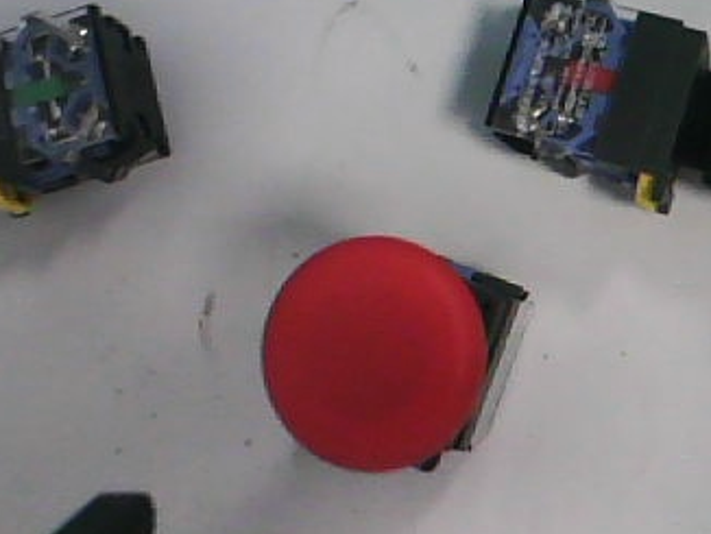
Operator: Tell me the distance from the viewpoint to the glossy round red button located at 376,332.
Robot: Around 18.8 centimetres.
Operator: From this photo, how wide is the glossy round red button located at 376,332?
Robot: About 4.0 centimetres.
